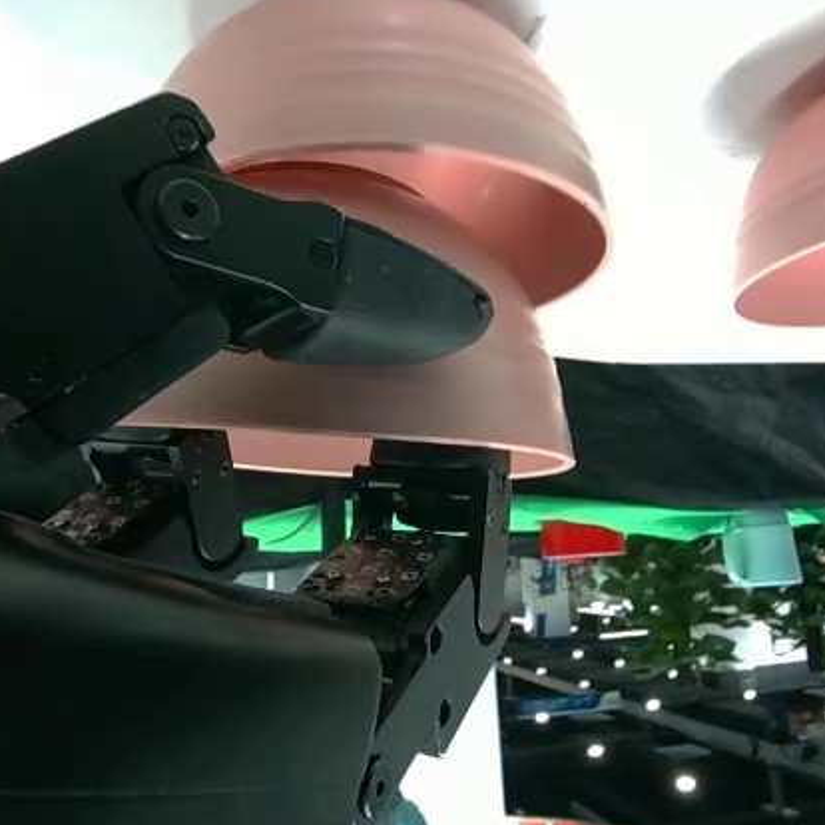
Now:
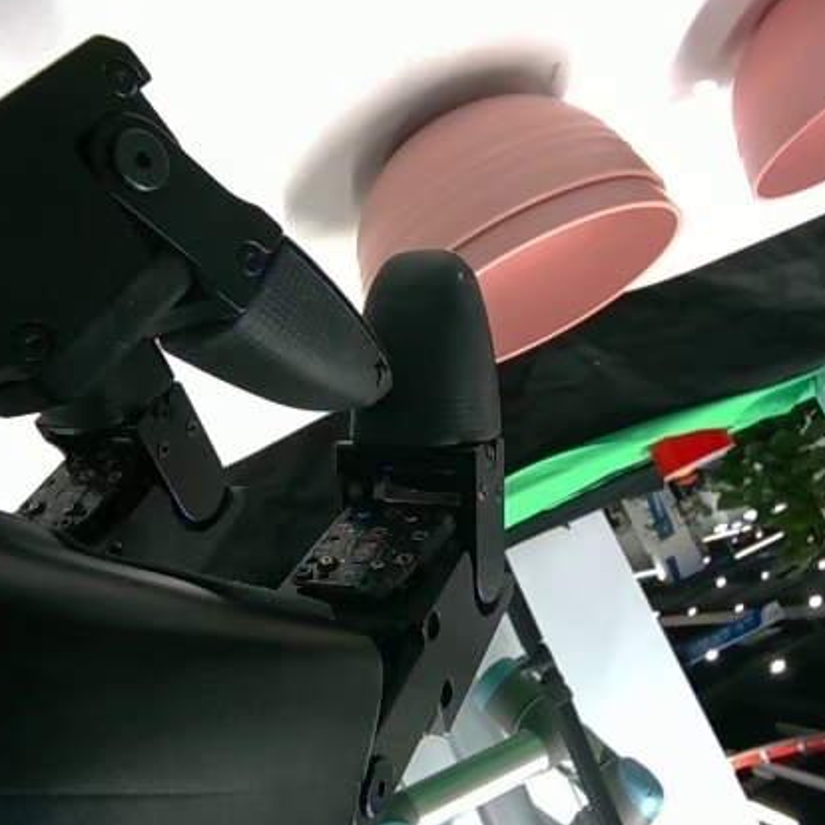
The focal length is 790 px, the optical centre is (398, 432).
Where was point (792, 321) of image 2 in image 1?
[730, 453]
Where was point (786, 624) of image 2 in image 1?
[618, 715]
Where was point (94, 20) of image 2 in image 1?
out of view
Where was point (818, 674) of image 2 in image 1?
[627, 771]
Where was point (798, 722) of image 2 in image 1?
[591, 808]
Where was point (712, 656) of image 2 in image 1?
[541, 719]
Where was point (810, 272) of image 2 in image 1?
[767, 412]
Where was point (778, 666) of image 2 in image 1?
[595, 751]
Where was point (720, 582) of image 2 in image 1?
[577, 654]
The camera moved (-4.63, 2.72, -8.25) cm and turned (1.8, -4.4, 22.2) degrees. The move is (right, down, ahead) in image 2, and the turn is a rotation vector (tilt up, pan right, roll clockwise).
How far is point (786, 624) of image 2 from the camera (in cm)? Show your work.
In image 1: (618, 715)
Lens distortion: small
With the camera's turn undone = (618, 715) rotated by (-1.8, 4.4, -22.2) degrees = (786, 631)
Disparity in y = 631 - 624 = 7 px, too small to triangulate
Depth ~ 562.8 cm
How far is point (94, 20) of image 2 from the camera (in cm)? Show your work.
In image 1: out of view, so can't triangulate
Depth ~ 18.1 cm
